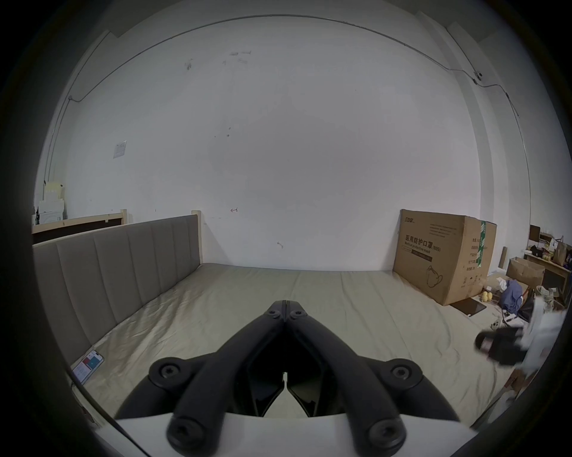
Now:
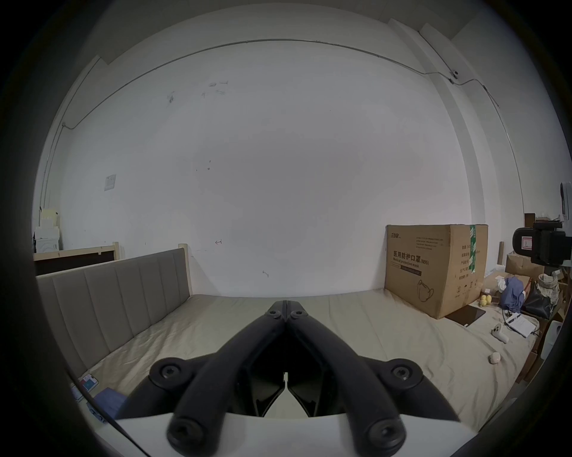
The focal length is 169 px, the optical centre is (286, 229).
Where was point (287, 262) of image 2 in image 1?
[303, 235]
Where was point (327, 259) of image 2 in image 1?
[341, 235]
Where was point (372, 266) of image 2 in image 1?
[384, 248]
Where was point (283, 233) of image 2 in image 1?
[301, 205]
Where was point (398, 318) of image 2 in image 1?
[407, 299]
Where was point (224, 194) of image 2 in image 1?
[243, 162]
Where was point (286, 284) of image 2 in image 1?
[299, 256]
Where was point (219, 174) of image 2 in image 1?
[239, 141]
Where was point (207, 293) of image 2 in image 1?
[218, 262]
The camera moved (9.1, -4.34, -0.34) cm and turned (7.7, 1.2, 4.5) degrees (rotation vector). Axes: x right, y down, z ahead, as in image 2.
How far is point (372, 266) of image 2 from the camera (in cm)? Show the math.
Same point in image 1: (384, 248)
Lens distortion: too large to triangulate
Estimated depth ≈ 116.2 cm
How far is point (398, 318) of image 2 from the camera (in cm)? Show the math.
Same point in image 1: (407, 299)
Lens distortion: too large to triangulate
Estimated depth ≈ 67.1 cm
